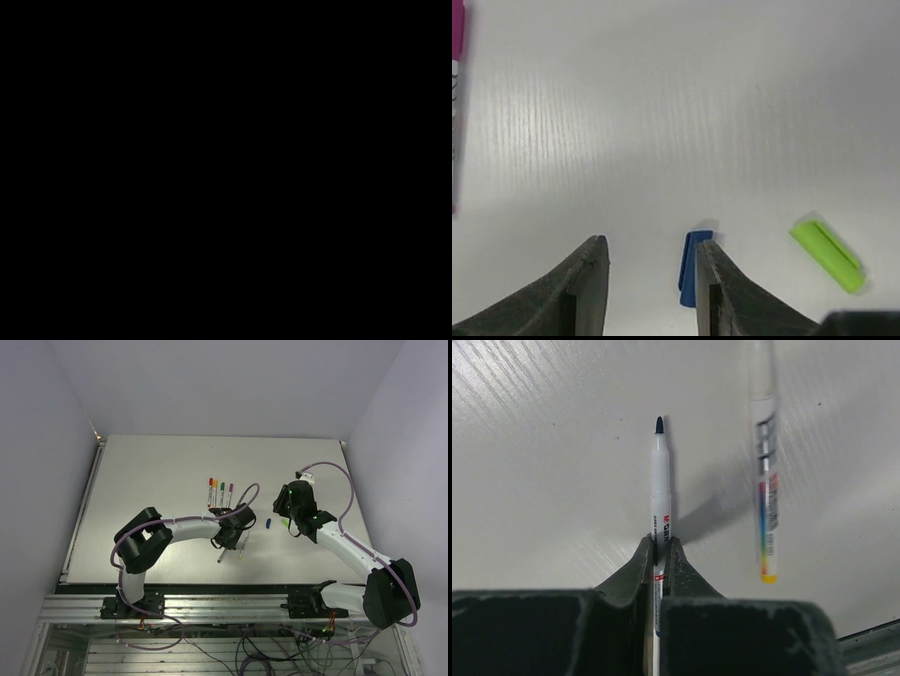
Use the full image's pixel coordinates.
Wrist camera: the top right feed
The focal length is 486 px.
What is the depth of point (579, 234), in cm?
28.2
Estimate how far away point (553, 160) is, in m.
0.289
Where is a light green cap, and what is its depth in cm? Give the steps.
Location: (828, 255)
Opposite edges: (801, 223), (861, 285)
Apparent span = √((861 − 801)² + (285 − 223)²) = 86 px
Actual span ≈ 4.1 cm
Distance = focal length × actual span ÷ apparent span = 486 × 4.1 ÷ 86 = 23.2 cm
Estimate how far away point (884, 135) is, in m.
0.236
